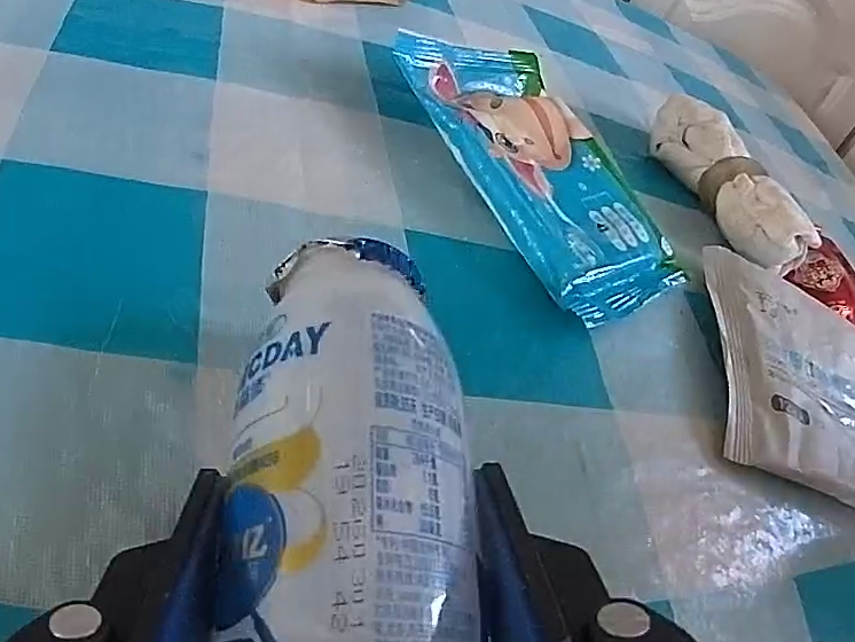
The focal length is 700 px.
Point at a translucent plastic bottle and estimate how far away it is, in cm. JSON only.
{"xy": [345, 599], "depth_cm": 8.6}
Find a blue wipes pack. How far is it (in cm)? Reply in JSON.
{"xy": [535, 163], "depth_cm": 22.8}
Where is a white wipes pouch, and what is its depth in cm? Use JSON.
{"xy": [829, 412], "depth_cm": 20.6}
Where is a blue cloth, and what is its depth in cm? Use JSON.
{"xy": [26, 313], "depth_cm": 14.0}
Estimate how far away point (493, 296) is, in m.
0.196
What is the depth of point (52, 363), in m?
0.135
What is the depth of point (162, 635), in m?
0.076
